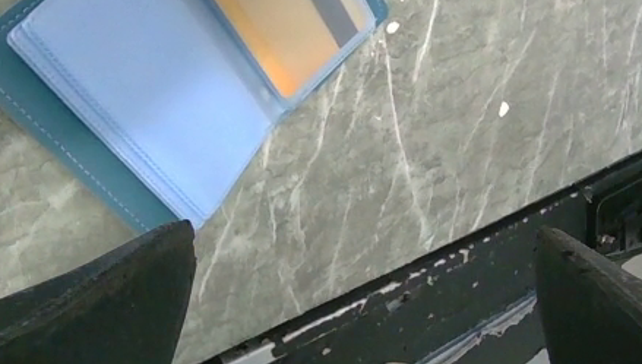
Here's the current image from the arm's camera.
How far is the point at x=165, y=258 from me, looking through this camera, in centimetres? 13.5
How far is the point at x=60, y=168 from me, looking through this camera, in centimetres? 24.2
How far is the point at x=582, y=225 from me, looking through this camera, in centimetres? 46.7
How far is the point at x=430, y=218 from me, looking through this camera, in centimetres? 36.7
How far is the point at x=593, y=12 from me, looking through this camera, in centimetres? 41.9
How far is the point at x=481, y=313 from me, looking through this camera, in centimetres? 41.5
